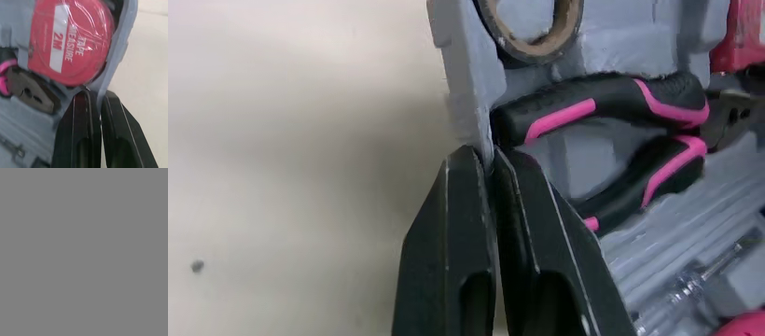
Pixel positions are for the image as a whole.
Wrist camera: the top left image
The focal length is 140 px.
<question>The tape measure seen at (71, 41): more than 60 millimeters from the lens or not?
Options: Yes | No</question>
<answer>Yes</answer>
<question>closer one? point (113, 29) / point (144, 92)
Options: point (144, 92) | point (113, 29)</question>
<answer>point (113, 29)</answer>
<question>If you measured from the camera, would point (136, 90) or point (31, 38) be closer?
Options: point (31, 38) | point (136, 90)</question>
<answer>point (31, 38)</answer>
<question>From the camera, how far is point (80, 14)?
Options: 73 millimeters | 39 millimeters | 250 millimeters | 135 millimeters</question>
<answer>73 millimeters</answer>
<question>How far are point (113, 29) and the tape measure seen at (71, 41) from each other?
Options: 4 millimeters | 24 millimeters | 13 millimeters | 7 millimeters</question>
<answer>24 millimeters</answer>
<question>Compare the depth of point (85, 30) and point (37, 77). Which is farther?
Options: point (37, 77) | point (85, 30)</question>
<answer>point (37, 77)</answer>
